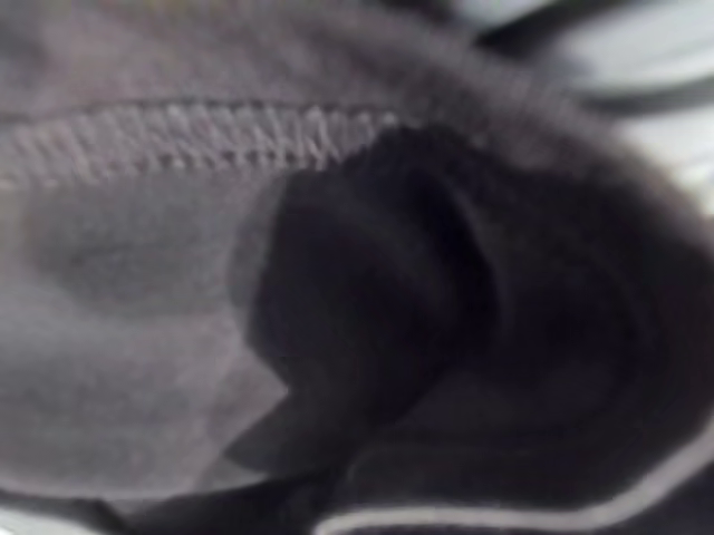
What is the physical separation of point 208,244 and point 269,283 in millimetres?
16

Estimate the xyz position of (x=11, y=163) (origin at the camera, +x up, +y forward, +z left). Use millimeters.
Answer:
(24, 67, 69)

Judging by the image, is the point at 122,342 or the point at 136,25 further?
the point at 122,342

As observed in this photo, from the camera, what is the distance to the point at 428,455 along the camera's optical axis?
7.7 cm

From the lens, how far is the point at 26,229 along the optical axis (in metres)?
0.07

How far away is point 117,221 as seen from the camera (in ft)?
0.25

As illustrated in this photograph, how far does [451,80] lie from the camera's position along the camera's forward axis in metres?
0.07

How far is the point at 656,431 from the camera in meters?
0.07

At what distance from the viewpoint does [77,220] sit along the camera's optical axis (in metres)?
0.07

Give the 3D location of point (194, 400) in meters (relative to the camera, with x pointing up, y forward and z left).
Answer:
(-0.029, 0.089, 0.043)

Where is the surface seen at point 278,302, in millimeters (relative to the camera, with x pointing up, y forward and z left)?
(-4, 83, 21)

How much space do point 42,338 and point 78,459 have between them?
31 millimetres

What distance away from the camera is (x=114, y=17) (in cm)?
6.2

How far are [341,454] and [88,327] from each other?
67 mm

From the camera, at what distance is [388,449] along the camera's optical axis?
0.08 m

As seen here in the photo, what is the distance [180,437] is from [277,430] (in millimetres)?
25

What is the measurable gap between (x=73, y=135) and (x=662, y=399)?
0.14m

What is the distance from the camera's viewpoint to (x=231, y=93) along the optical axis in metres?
0.07

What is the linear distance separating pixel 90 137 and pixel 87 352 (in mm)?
49
